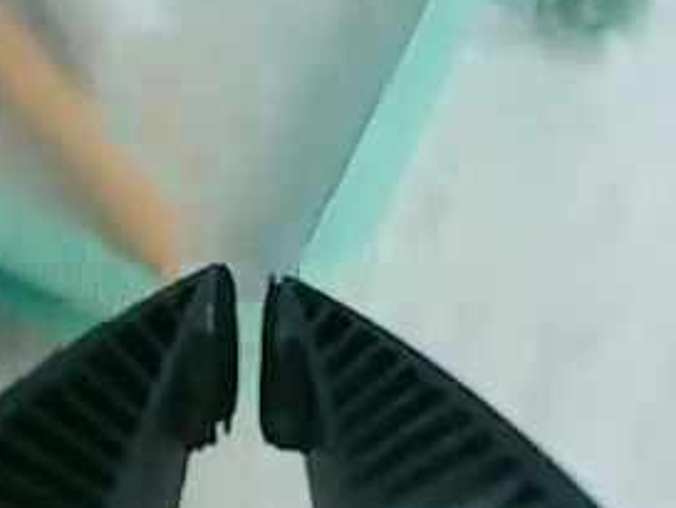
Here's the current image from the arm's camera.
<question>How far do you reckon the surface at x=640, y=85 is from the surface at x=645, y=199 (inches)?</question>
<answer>1.2 in.</answer>
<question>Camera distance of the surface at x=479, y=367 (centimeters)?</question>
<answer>21.4 cm.</answer>
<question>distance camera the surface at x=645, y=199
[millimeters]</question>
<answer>242 mm.</answer>
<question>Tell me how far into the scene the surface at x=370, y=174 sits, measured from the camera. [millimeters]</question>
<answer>220 mm.</answer>
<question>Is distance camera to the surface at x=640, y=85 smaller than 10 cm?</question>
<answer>No.</answer>
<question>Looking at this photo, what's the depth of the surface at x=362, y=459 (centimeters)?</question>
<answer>10.5 cm.</answer>
